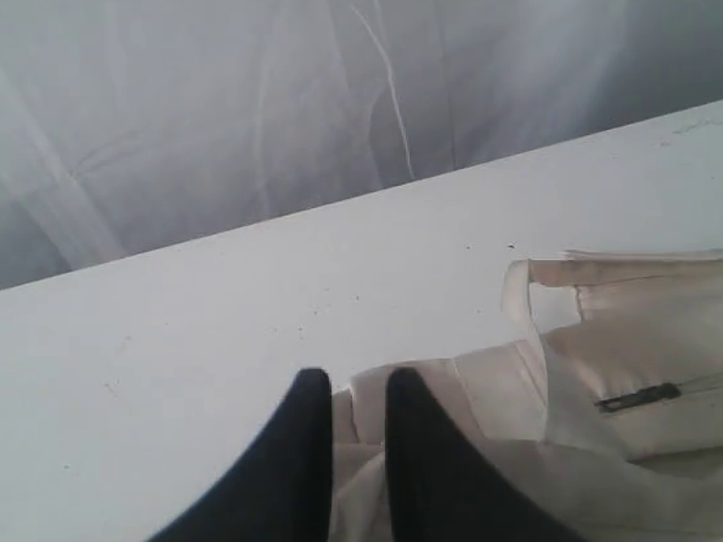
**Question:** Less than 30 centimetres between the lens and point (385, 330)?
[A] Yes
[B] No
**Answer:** B

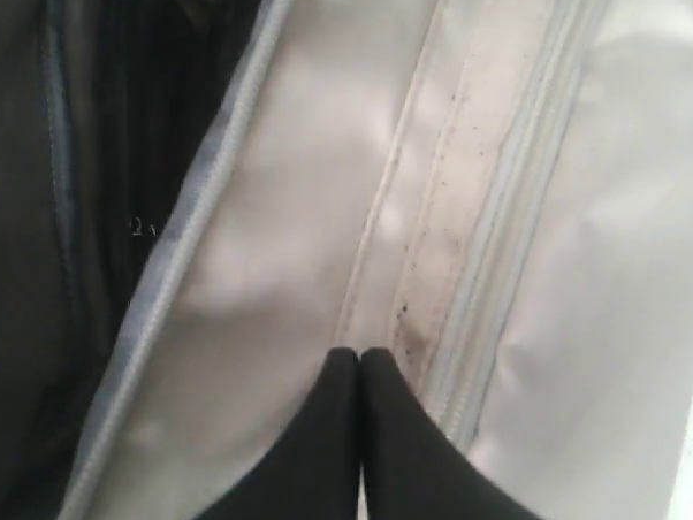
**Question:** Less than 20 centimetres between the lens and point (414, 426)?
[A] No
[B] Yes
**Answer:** B

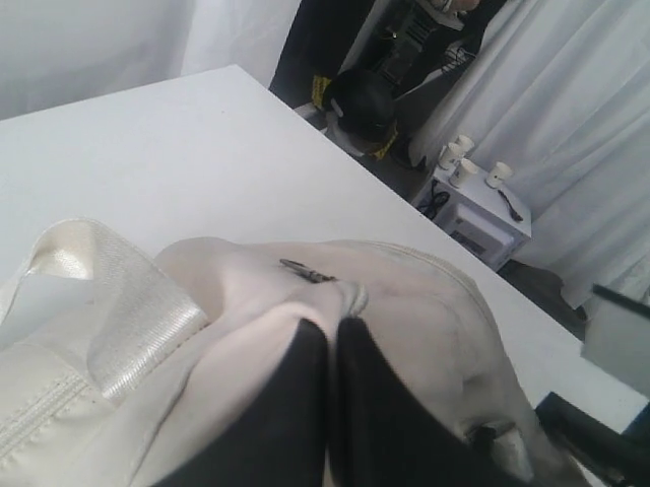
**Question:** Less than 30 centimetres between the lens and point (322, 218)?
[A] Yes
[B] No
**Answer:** B

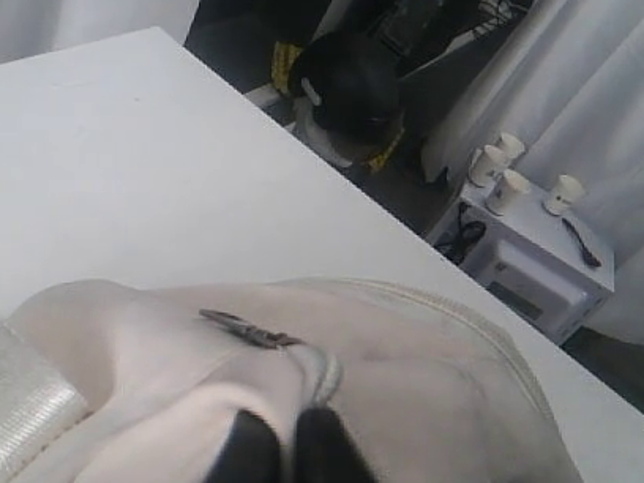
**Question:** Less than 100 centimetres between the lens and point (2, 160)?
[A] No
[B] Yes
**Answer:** B

